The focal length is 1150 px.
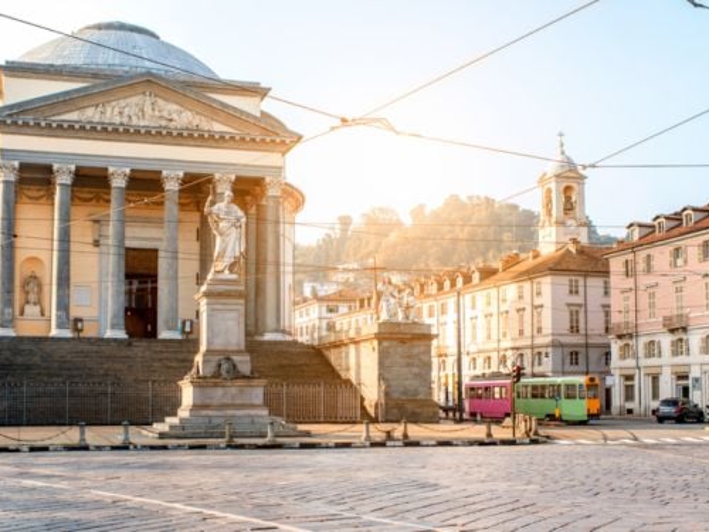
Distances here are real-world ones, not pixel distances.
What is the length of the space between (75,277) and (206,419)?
99.3 ft

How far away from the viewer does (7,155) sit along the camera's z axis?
5139 centimetres

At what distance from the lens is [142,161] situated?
53.0 m

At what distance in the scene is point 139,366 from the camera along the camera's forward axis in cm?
4655

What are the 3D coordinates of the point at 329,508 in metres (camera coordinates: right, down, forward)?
(-0.29, 2.80, 13.25)

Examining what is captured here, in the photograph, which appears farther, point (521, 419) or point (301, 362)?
point (301, 362)

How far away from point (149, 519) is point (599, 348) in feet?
228

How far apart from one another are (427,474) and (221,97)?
143 feet

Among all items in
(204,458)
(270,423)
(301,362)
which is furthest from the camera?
(301,362)

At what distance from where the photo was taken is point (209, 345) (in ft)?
100

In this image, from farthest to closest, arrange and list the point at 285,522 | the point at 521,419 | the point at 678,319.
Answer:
the point at 678,319 → the point at 521,419 → the point at 285,522

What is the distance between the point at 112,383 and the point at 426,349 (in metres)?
12.1

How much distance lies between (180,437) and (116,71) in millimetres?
33772

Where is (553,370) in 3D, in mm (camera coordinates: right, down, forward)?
(13490, 7107, 77363)

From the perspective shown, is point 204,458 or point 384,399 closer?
point 204,458

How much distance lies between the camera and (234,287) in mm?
31157

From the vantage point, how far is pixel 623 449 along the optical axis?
1140 inches

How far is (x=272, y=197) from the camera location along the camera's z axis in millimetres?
54149

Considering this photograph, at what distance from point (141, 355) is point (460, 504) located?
3574cm

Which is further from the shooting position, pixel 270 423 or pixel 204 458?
pixel 270 423

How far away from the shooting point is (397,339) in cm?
4485

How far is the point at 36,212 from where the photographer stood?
58.5 m

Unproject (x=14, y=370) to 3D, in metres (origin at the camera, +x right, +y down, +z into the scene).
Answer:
(-12.95, 4.01, 44.13)
